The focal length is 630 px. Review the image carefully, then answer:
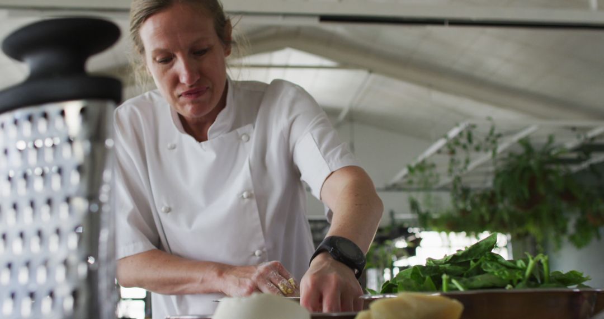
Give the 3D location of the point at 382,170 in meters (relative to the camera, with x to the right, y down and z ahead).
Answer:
(2.02, 0.29, 15.77)

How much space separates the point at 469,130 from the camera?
819 centimetres

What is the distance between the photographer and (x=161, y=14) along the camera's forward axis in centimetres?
148

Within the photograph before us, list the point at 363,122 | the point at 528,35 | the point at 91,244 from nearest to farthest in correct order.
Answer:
the point at 91,244
the point at 528,35
the point at 363,122

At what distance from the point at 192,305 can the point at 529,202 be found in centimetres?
664

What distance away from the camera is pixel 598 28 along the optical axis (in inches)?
179

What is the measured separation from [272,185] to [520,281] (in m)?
0.97

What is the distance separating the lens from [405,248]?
33.8ft

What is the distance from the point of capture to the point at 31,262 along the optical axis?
466mm

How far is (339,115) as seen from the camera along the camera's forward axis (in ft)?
50.0

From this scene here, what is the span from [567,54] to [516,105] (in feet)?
5.93

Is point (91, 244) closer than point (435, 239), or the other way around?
point (91, 244)

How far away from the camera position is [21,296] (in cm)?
47

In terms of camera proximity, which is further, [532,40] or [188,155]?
[532,40]

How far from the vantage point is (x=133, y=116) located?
5.64ft

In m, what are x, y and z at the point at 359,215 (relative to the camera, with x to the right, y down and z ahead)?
(0.11, 0.11, 1.21)

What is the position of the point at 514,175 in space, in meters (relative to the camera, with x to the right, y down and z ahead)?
(2.46, 0.18, 7.28)

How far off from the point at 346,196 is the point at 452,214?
791cm

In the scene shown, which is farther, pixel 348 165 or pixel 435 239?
pixel 435 239

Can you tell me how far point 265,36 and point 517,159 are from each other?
161 inches

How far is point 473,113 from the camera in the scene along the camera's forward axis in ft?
38.3

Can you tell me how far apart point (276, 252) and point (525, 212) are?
22.0 feet

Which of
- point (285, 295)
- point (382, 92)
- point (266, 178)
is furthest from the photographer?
point (382, 92)
